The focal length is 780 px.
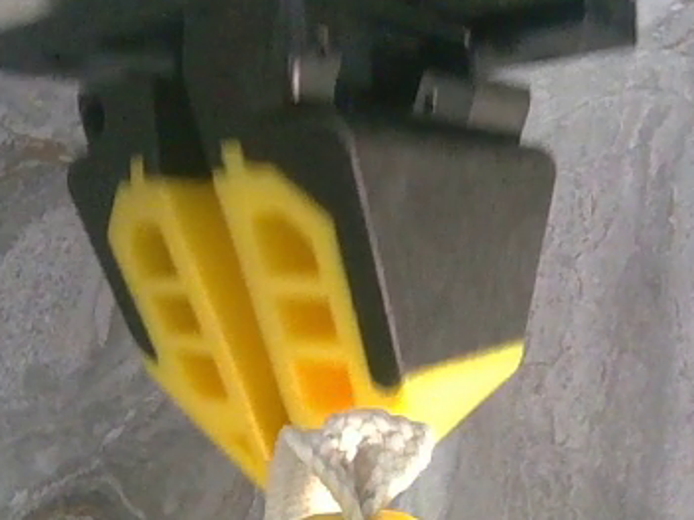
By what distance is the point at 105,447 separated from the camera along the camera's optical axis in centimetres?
24.8

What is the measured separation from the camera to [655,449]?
237mm

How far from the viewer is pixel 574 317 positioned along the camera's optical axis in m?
0.262

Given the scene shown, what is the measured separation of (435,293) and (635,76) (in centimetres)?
24.9

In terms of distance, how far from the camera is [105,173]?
0.128m

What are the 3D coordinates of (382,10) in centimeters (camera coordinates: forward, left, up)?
(10.5, -0.5, 3.3)

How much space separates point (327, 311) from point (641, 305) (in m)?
0.182

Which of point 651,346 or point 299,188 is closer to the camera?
point 299,188

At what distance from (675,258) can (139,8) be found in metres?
0.220

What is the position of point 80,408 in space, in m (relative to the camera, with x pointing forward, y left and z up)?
(0.256, 0.088, -0.049)

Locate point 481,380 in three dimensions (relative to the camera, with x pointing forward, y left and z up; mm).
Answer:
(119, -21, -19)

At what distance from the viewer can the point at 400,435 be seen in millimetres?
90

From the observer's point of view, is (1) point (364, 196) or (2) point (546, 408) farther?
(2) point (546, 408)

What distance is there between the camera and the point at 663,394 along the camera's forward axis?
246 mm

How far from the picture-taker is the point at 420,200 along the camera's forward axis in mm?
103

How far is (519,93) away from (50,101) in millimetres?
254

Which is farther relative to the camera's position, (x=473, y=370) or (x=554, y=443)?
(x=554, y=443)

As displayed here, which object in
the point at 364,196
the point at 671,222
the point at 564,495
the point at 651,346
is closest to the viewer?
the point at 364,196

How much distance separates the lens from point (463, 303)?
113 millimetres

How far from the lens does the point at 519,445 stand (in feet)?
0.787

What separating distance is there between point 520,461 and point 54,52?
7.03 inches

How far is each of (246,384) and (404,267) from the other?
40 mm

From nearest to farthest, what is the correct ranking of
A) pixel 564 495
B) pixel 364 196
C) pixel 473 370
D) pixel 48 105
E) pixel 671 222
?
pixel 364 196, pixel 473 370, pixel 564 495, pixel 671 222, pixel 48 105
